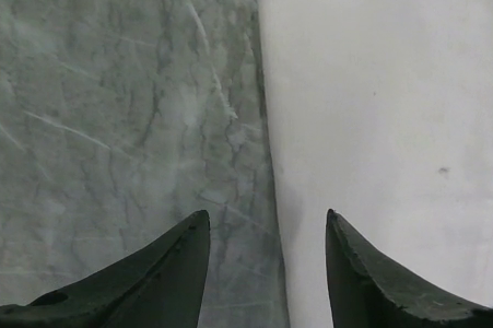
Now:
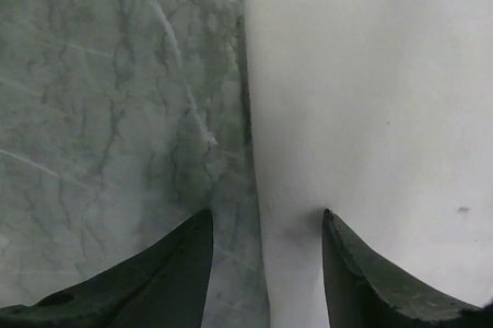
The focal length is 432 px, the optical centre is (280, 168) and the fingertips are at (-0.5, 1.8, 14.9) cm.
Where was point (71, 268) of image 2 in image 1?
[116, 234]
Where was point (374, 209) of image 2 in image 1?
[369, 171]
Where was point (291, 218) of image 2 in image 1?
[300, 184]
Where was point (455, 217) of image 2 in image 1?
[437, 177]
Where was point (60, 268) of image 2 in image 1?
[106, 234]
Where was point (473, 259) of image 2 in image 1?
[458, 218]
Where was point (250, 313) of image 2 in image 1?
[268, 277]
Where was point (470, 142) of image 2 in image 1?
[442, 109]
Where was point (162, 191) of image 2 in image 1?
[193, 161]
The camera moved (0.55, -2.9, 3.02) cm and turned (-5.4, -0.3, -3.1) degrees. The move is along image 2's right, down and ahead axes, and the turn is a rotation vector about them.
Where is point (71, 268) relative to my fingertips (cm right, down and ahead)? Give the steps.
Match in image 1: (116, 234)
Lens distortion: small
With the camera's turn undone = (116, 234) rotated by (5.4, 0.3, 3.1) degrees = (118, 184)
Parallax in y = 184 - 268 = -84 px
Pixels from centre = 184 - 168 = 16 px
Depth = (focal length · move down - pixels from centre · move ahead) / parallax = (432 · (-2.9) - 16 · 3.02) / (-84) = (-1252.8 - 48.32) / (-84) = -1301.12 / (-84) = 15.5 cm
Right of the camera = (x - centre x) · depth / focal length = (71 - 280) · 15.5 / 432 = -7.5 cm
Down from the camera = (y - centre y) · depth / focal length = (268 - 168) · 15.5 / 432 = 3.6 cm
Offset = (right, down, depth) - fingertips = (-7.5, 3.6, 15.5) - (-0.5, 1.8, 14.9) = (-7.0, 1.8, 0.6) cm
Would closing now pinch that exact spot? no
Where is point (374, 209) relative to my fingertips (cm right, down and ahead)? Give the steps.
Match in image 1: (369, 171)
Lens distortion: small
With the camera's turn undone = (369, 171) rotated by (5.4, 0.3, 3.1) degrees = (372, 135)
Parallax in y = 135 - 209 = -74 px
Pixels from centre = 135 - 168 = -33 px
Depth = (focal length · move down - pixels from centre · move ahead) / parallax = (432 · (-2.9) - (-33) · 3.02) / (-74) = (-1252.8 - (-99.66)) / (-74) = -1153.14 / (-74) = 15.6 cm
Right of the camera = (x - centre x) · depth / focal length = (374 - 280) · 15.6 / 432 = 3.4 cm
Down from the camera = (y - centre y) · depth / focal length = (209 - 168) · 15.6 / 432 = 1.5 cm
Offset = (right, down, depth) - fingertips = (3.4, 1.5, 15.6) - (-0.5, 1.8, 14.9) = (3.9, -0.3, 0.7) cm
Would closing now pinch that exact spot? maybe
